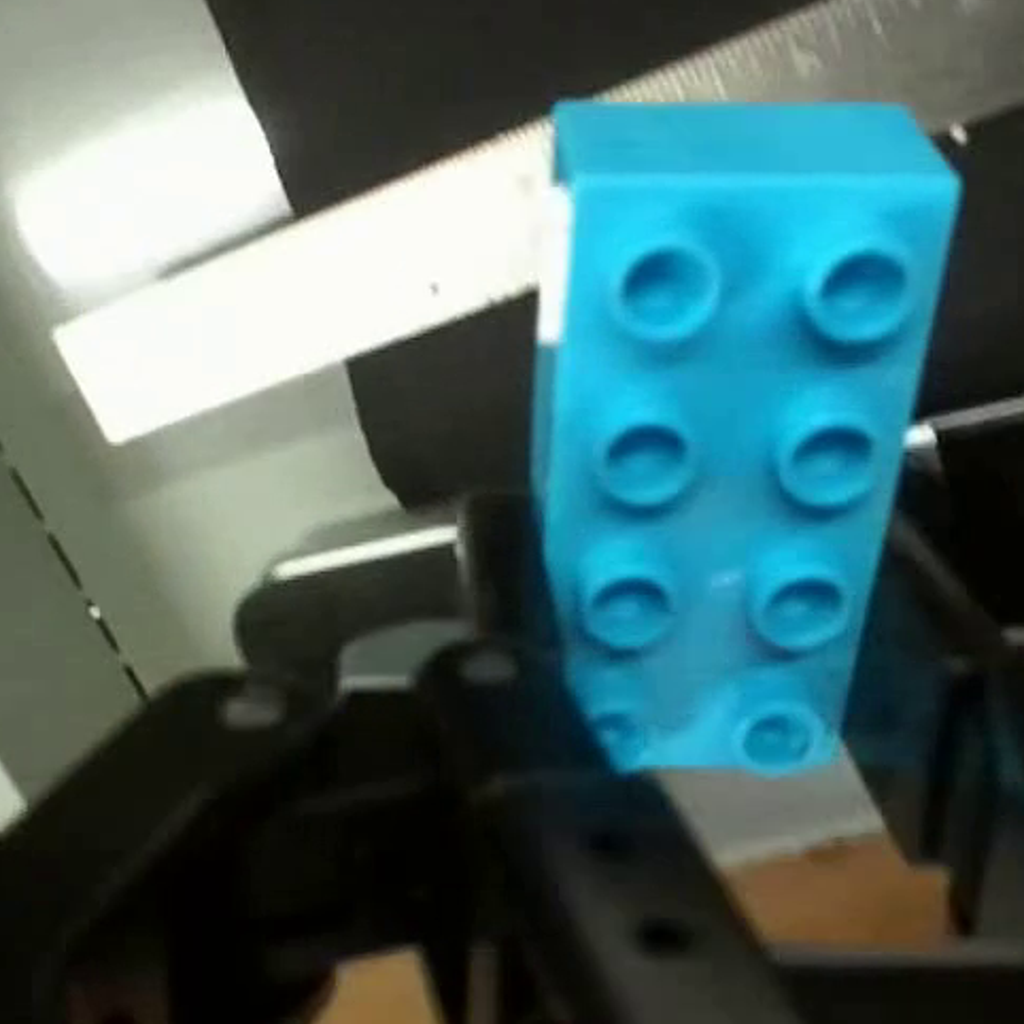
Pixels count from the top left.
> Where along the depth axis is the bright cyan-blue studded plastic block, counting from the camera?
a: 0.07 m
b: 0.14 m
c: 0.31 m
b
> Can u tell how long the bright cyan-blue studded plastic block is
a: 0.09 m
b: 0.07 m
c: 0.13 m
b
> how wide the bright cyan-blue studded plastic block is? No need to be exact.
0.03 m.
